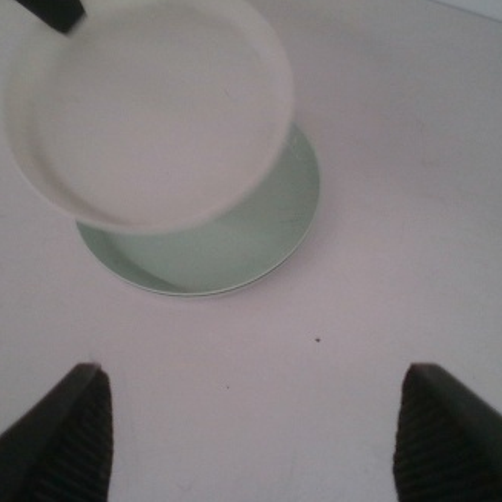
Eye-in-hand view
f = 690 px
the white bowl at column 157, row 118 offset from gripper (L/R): 4.8 cm to the left
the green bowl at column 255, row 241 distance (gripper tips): 38.7 cm
